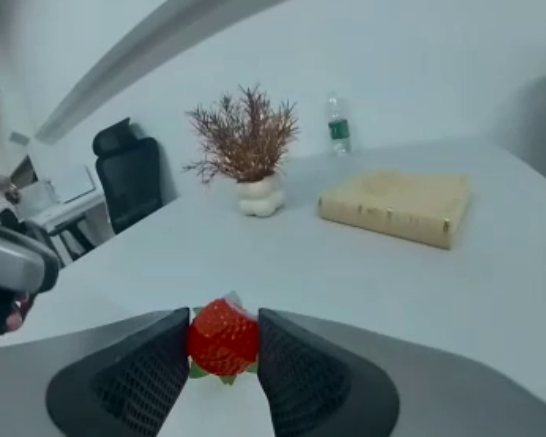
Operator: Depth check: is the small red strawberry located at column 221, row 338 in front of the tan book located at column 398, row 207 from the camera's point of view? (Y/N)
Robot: Y.
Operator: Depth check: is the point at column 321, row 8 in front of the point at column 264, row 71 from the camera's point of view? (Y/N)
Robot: Y.
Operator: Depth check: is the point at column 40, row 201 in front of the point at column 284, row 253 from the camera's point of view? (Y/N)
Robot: N.
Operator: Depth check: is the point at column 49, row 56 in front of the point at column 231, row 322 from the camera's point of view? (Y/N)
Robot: N.
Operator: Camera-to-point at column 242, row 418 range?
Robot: 157 mm.
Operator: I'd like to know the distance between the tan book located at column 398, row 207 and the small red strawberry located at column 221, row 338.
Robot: 313 mm.
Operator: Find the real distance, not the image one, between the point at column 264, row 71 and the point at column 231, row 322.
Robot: 915 mm.
